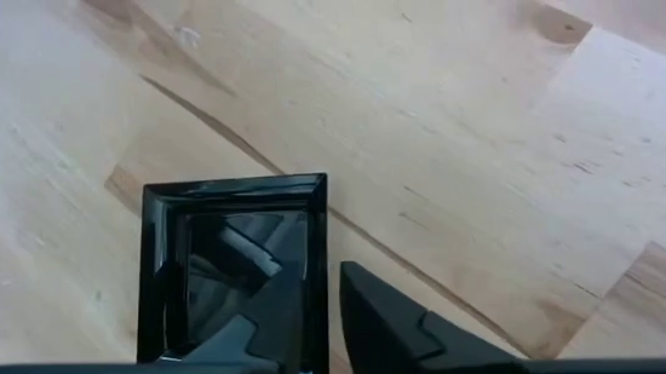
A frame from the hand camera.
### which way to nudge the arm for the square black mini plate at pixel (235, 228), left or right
Left.

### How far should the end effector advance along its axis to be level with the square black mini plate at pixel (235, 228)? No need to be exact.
2cm.

